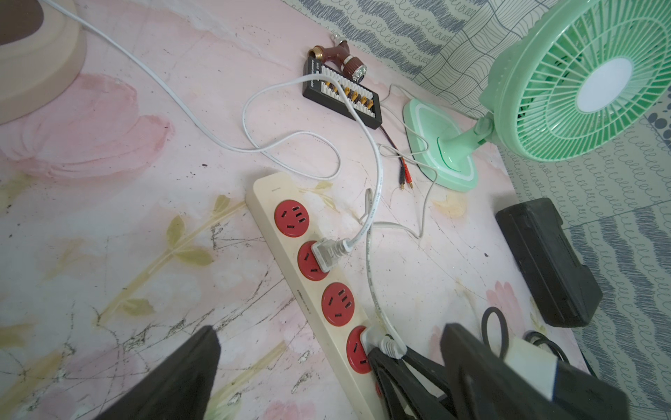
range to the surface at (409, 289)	32.2 centimeters.
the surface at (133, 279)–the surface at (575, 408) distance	27.4 centimeters.
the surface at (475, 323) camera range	36.6 centimeters.
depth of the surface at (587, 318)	43.3 centimeters.
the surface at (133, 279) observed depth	18.1 centimeters.
